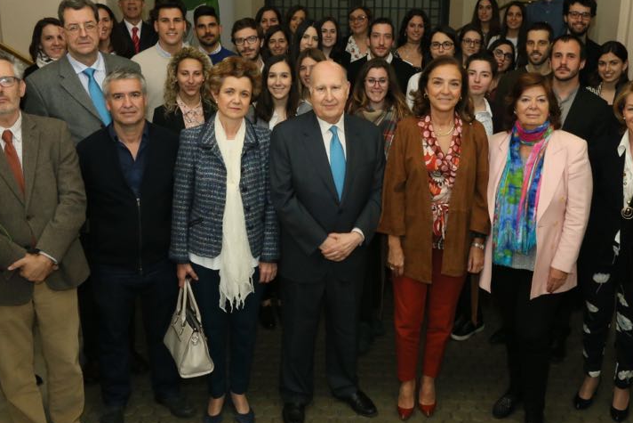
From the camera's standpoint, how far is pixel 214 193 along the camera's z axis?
324cm

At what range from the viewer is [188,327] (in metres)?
3.39

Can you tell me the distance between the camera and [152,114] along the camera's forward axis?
4.22m

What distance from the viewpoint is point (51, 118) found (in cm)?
308

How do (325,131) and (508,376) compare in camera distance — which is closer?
(325,131)

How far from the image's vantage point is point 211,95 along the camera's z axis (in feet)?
12.2

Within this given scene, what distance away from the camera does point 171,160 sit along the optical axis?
10.8ft

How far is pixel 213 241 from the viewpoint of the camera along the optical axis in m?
3.27

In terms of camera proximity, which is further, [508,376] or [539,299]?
[508,376]

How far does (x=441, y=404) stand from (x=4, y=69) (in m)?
2.58

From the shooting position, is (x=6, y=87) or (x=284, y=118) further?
(x=284, y=118)

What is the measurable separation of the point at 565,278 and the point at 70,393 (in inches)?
88.7

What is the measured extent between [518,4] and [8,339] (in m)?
4.60

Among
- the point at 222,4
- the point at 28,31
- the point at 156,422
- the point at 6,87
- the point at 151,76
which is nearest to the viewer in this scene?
the point at 6,87

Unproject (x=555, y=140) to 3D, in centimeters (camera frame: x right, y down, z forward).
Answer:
(104, -31, 318)

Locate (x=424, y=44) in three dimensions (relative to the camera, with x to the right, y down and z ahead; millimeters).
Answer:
(813, -1258, 5483)

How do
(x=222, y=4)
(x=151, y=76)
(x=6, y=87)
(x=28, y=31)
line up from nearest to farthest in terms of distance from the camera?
1. (x=6, y=87)
2. (x=151, y=76)
3. (x=28, y=31)
4. (x=222, y=4)

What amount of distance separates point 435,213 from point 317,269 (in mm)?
598

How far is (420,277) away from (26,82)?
214 centimetres

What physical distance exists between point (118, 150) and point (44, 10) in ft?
9.95

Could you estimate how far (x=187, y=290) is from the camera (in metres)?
3.38

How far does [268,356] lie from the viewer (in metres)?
4.29

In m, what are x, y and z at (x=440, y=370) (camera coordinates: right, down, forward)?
(0.69, 0.88, 4.12)
